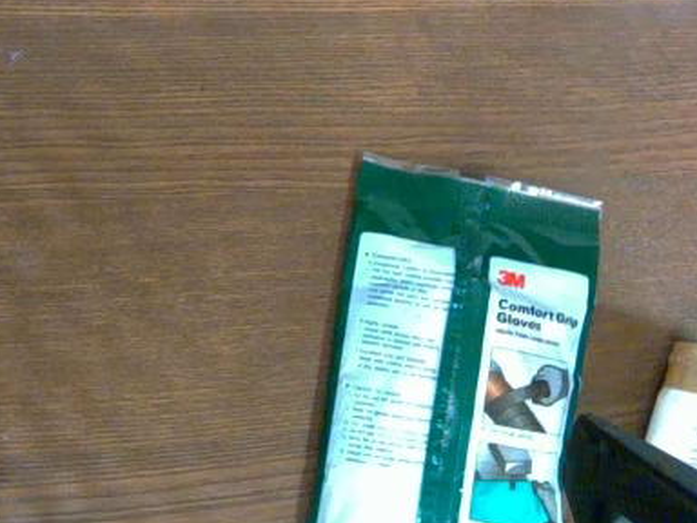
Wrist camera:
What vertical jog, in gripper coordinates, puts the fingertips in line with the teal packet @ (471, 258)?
7.4 centimeters down
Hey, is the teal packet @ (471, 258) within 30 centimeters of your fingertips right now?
yes
